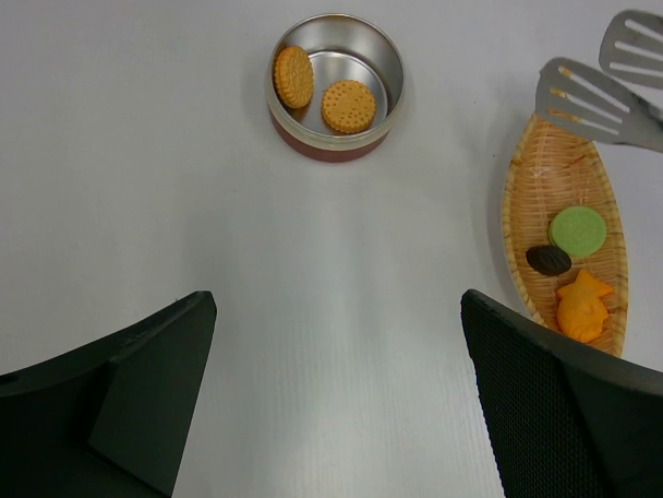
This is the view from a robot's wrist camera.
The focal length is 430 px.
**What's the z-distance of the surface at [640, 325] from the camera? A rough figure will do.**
Around 38 cm.

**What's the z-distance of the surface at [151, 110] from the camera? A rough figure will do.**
Around 37 cm.

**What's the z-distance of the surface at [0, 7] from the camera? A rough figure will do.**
Around 37 cm.

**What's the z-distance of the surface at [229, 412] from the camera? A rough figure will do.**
Around 33 cm.

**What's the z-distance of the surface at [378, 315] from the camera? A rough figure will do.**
Around 36 cm.

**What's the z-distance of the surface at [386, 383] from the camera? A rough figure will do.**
Around 35 cm.

